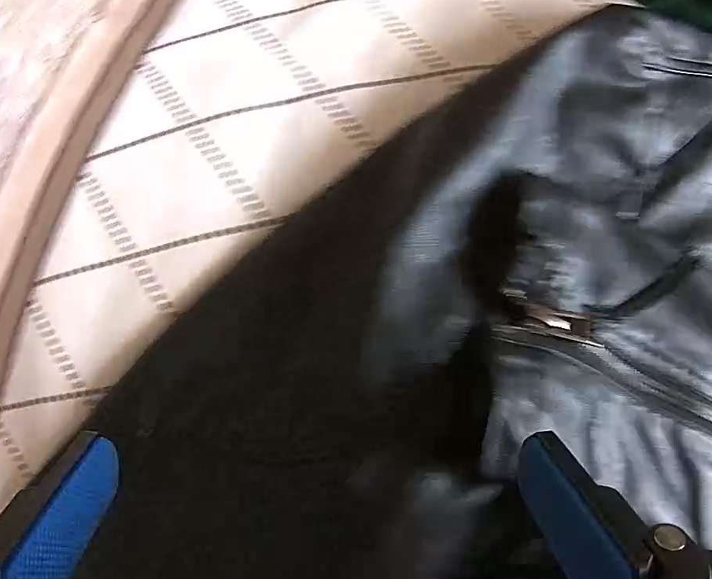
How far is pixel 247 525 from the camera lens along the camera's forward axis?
0.462ft

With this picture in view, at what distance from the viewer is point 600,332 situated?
13.9 centimetres

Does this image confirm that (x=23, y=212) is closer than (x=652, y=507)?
No

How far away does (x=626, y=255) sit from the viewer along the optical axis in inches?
5.88

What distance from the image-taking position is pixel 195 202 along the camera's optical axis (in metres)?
0.169

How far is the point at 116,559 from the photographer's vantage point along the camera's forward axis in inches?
5.50

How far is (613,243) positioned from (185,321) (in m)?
0.152

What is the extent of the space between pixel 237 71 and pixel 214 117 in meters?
0.023

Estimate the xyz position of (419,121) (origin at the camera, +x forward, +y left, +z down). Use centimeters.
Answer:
(17.0, -2.4, -6.2)

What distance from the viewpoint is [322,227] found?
16.5 centimetres

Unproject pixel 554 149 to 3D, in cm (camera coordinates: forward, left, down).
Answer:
(16.4, -7.5, -5.2)

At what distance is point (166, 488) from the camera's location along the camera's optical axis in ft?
0.478

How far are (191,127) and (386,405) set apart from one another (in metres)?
0.127

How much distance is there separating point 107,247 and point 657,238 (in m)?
0.209

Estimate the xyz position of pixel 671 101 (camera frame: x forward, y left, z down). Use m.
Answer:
(0.164, -0.138, -0.080)

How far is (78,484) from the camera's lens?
85 millimetres

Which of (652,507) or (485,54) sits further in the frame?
(485,54)

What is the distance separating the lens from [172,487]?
146mm

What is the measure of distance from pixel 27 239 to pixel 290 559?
6.51 inches

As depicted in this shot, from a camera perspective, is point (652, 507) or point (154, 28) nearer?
point (652, 507)

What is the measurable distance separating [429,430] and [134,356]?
0.350 feet
